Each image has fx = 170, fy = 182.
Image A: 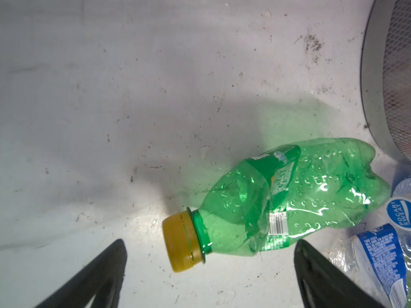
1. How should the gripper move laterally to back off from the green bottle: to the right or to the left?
Left.
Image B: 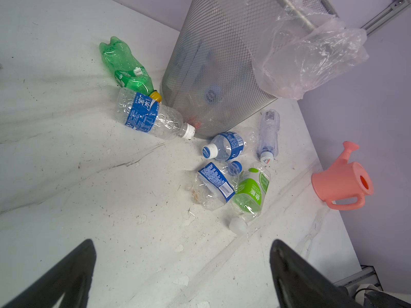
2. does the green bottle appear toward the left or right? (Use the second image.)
Left.
